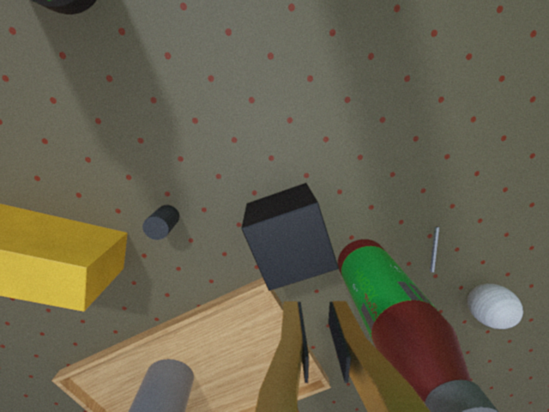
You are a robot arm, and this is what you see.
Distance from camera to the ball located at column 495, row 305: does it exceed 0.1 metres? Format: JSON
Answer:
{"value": true}
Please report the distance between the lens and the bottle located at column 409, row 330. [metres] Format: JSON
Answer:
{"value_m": 0.155}
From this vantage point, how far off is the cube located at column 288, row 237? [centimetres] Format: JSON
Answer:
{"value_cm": 18.9}
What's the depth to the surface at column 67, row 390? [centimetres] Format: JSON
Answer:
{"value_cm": 29.6}
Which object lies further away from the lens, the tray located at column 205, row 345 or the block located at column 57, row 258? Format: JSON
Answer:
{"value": "tray"}
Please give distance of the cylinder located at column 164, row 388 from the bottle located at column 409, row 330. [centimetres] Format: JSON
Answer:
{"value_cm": 25.2}
